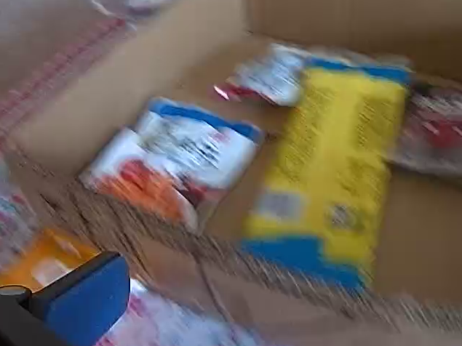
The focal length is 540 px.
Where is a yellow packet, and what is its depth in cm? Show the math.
Location: (316, 214)
Edges: (275, 157), (389, 179)
Apparent size = sqrt((389 - 275)**2 + (179 - 157)**2) = 116 px
Physical size ~ 6.4 cm
Distance = focal length * physical size / apparent size = 540 * 6.4 / 116 = 29.8 cm
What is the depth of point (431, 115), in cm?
31.6
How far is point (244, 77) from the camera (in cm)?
34.8
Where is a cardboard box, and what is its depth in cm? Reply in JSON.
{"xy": [414, 329], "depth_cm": 17.7}
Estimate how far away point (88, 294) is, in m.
0.104
